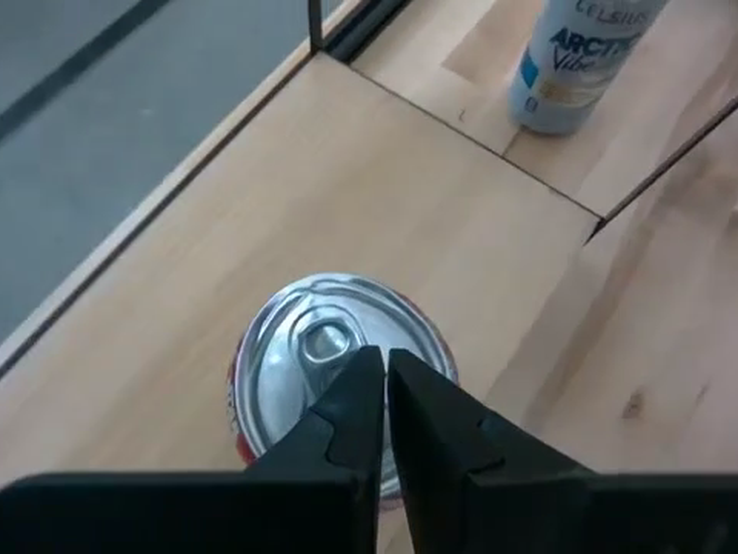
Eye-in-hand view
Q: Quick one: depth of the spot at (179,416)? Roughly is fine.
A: About 23 cm.
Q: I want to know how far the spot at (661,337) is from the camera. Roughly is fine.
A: About 30 cm.
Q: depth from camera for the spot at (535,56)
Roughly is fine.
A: About 31 cm.
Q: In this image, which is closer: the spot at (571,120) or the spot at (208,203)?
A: The spot at (208,203).
